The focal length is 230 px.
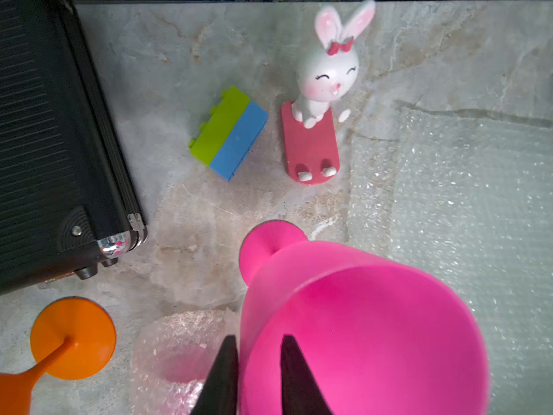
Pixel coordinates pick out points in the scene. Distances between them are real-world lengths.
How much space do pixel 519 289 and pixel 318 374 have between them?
284 millimetres

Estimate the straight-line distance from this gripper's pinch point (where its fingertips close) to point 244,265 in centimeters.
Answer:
14.0

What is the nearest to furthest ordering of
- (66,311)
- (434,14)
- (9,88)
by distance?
(9,88), (66,311), (434,14)

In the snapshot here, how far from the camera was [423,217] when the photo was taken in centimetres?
25.6

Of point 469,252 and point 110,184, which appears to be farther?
point 469,252

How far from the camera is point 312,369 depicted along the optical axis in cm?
13.4

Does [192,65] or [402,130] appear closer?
[192,65]

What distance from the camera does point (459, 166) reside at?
260 mm

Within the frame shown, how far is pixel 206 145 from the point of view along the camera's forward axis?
0.193 m

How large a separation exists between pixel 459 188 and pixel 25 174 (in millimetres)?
382

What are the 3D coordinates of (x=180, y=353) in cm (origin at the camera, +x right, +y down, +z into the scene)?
(-9.8, 13.8, 22.6)

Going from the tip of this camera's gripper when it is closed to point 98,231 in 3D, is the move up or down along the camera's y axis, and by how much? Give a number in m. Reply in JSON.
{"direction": "up", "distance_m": 0.036}

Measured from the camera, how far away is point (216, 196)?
22.4 centimetres

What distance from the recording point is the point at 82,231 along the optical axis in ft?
0.501

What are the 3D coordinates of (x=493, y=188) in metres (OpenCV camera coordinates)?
(0.230, -0.018, 0.267)

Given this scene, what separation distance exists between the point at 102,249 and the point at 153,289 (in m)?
0.079

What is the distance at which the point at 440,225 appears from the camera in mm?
260

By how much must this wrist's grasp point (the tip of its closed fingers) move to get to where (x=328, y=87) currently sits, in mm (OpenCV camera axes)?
(42, -128, 68)

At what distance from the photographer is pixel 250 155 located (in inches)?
8.97

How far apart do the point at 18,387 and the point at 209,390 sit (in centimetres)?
15.0

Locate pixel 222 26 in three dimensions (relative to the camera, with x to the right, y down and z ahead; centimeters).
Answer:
(-5.2, -16.0, 21.7)

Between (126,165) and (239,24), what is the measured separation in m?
0.164

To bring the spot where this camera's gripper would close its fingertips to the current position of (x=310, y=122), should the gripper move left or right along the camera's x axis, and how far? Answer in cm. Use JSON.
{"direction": "right", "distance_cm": 3.8}

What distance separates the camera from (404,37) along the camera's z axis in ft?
0.804

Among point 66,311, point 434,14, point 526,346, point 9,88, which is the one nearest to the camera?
point 9,88

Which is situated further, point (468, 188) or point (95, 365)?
point (468, 188)

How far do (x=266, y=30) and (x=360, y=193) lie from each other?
6.89 inches
